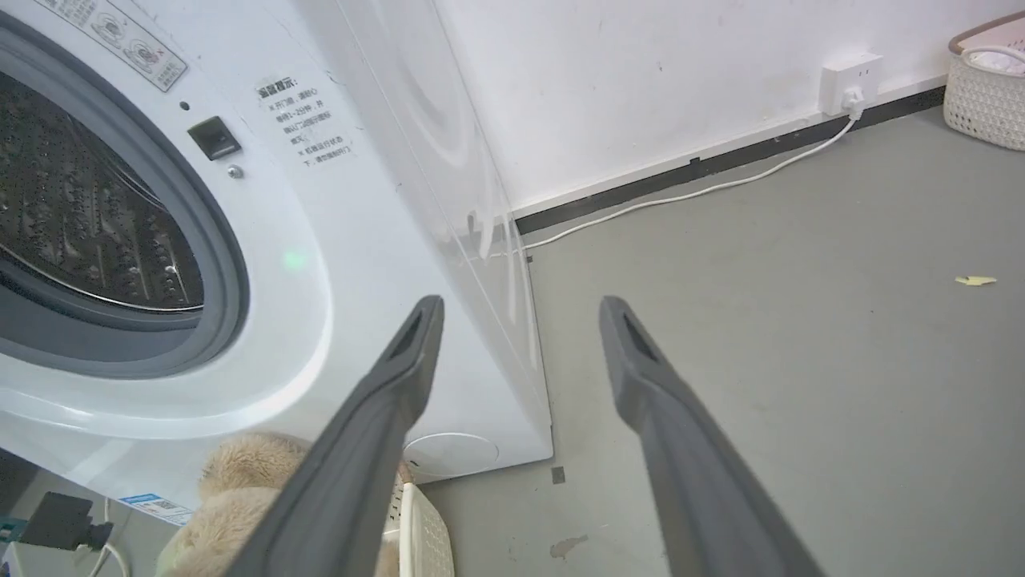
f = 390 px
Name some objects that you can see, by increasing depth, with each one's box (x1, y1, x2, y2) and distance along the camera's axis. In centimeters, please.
1. black plastic device: [227, 297, 822, 577], 5.5 cm
2. white washing machine: [0, 0, 552, 523], 27.1 cm
3. white plastic basket: [399, 483, 455, 577], 36.2 cm
4. white power strip: [524, 54, 882, 250], 69.8 cm
5. white power cord: [524, 87, 865, 250], 70.1 cm

